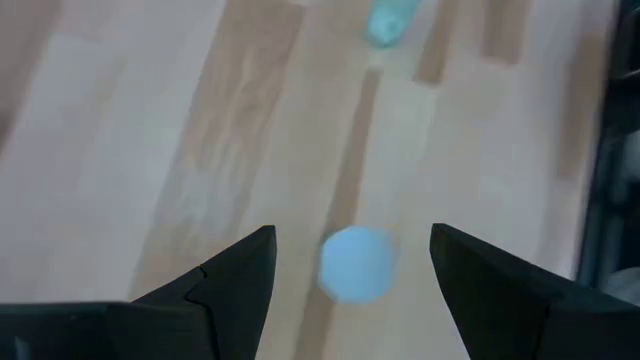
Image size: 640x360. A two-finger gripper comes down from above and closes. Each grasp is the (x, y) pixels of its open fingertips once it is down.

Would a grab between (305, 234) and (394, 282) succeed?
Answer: Yes

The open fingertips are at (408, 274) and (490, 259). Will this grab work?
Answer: No

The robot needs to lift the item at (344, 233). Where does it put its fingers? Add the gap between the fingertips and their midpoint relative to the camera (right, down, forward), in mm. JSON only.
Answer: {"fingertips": [[314, 303], [380, 215]], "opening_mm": 49, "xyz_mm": [11, 34, 146]}

